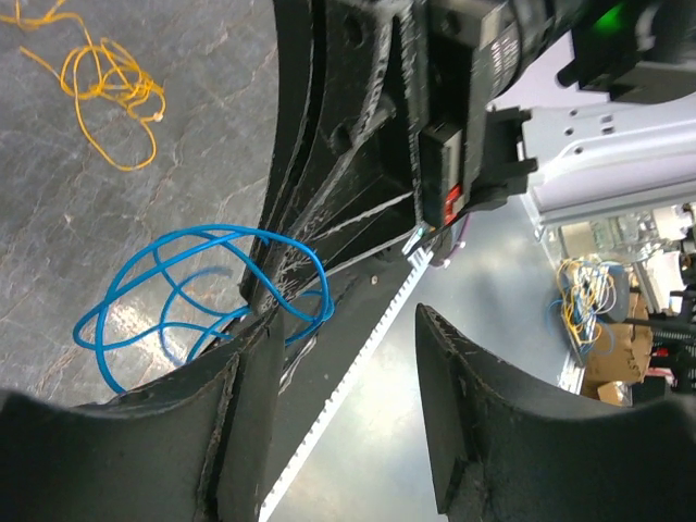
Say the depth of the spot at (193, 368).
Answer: 9 cm
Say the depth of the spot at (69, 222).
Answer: 26 cm
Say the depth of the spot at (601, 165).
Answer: 39 cm
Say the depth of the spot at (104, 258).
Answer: 27 cm
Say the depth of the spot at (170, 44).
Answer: 32 cm
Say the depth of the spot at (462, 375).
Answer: 9 cm
